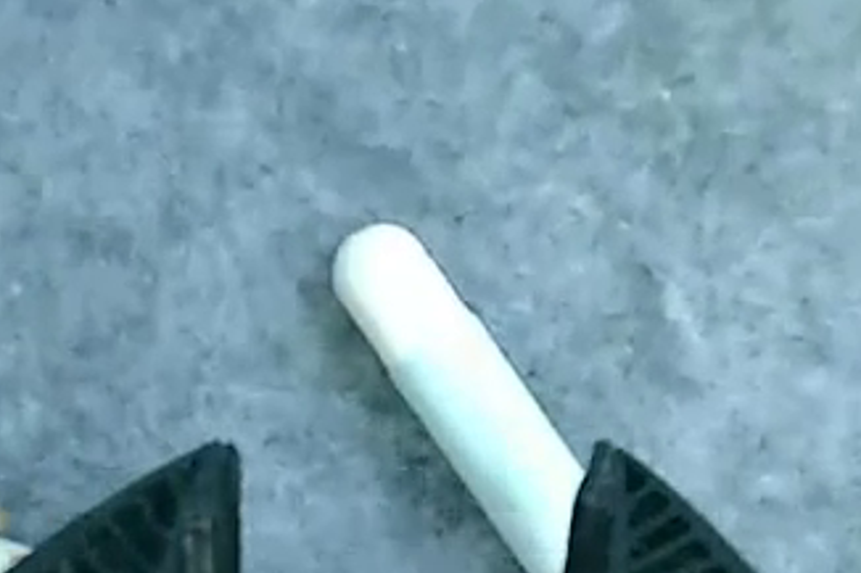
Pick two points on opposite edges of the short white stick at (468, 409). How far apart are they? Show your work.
True size ≈ 1.2 cm
Opposite edges: (432, 435), (516, 376)
Size in pixels = √((516 - 432)² + (435 - 376)²) = 103 px
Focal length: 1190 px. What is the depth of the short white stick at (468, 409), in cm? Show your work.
Depth = focal length · true size / size in pixels = 1190 · 1.2 / 103 = 13.9 cm
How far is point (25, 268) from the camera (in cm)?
13.8
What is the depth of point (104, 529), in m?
0.112
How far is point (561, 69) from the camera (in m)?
0.137
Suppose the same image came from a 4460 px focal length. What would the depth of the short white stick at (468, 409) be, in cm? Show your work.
Depth = focal length · true size / size in pixels = 4460 · 1.2 / 103 = 52.0 cm
